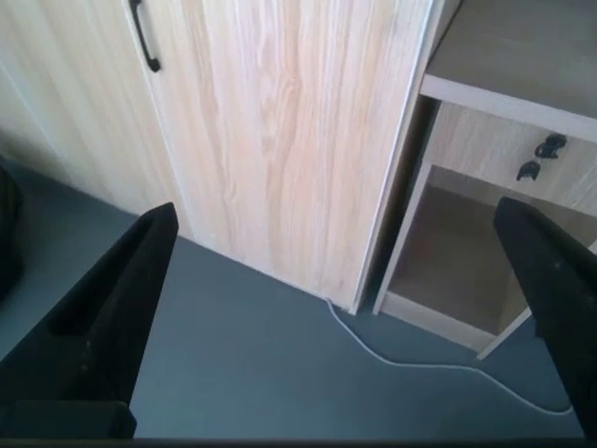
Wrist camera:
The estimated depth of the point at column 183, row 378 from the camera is 989mm.
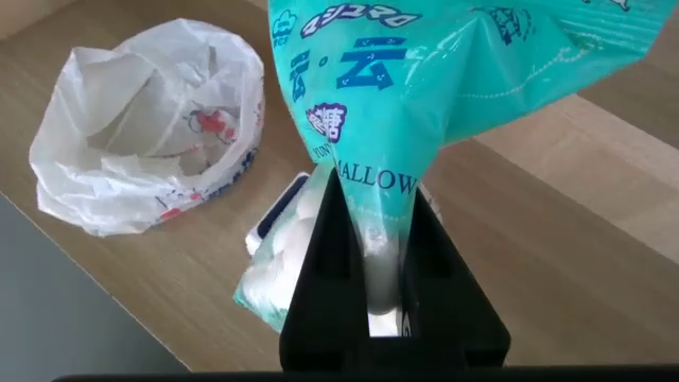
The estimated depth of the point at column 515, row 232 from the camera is 482mm.
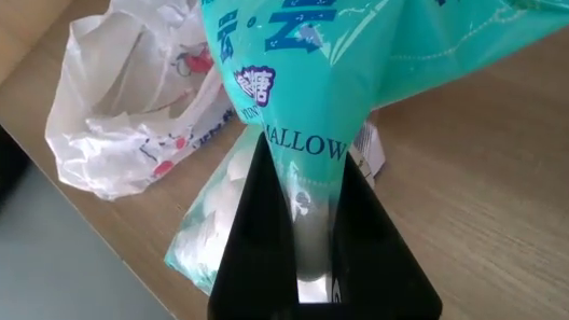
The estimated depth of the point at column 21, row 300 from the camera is 1377mm.
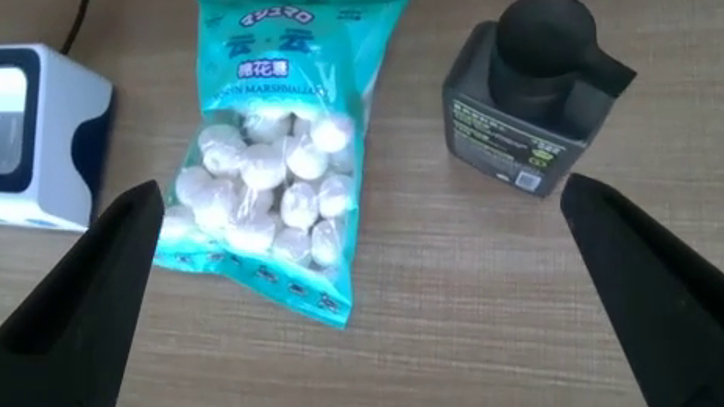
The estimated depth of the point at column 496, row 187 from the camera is 302mm.
